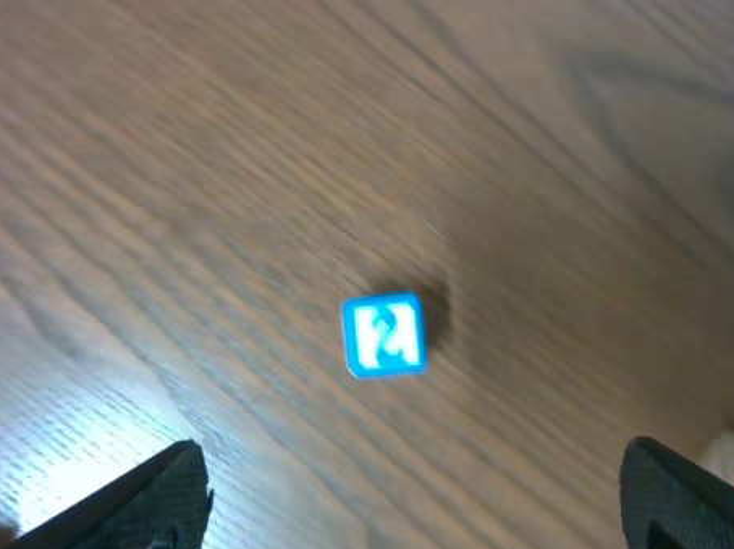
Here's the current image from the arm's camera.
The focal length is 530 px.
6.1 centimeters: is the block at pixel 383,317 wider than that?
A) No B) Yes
A)
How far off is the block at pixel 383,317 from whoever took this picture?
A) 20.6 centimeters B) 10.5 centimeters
A)
